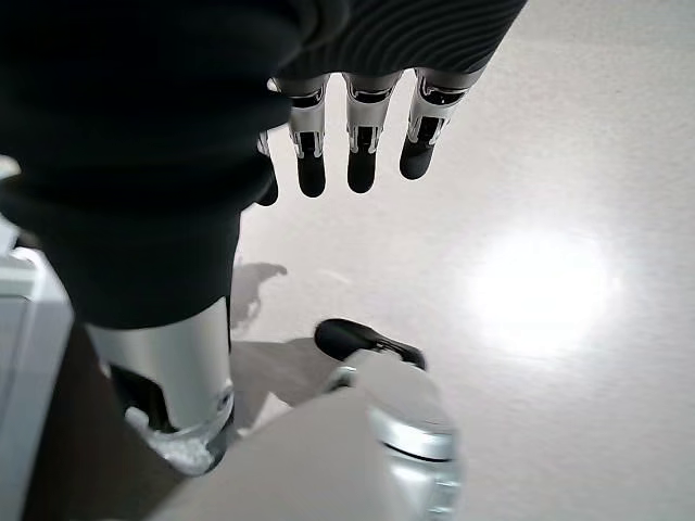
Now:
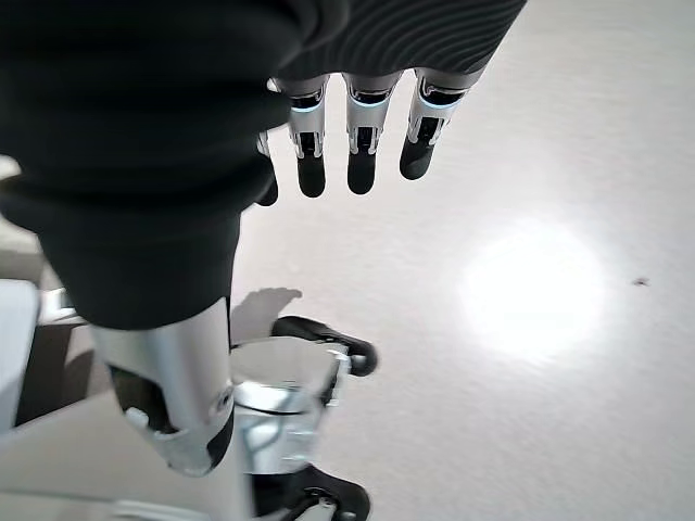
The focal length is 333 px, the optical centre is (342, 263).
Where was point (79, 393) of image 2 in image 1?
hidden
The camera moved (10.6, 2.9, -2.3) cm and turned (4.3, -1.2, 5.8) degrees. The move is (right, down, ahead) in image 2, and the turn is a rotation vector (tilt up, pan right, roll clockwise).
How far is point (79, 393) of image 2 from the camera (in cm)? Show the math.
Match in image 1: hidden, so can't triangulate
Depth by eye ≈ 70.8 cm
